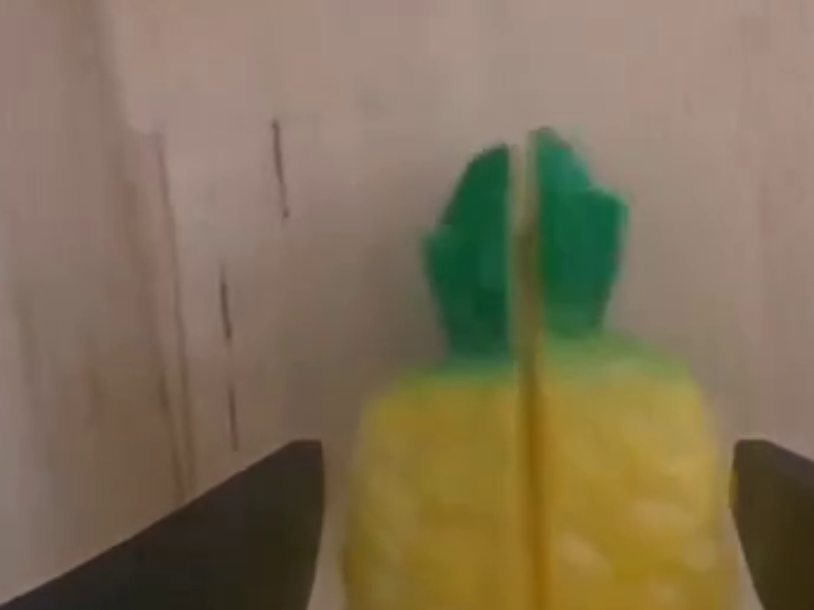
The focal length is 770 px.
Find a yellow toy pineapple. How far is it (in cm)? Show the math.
Pixel: (538, 561)
Opposite edges: (360, 442), (713, 442)
Size in pixels = 713 − 360 = 353 px
True size ≈ 4.1 cm
Distance from the camera = focal length × true size ÷ size in pixels = 770 × 4.1 ÷ 353 = 8.9 cm
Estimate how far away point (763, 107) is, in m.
0.122
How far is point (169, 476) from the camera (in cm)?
11.6
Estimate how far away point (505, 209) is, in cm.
9.7
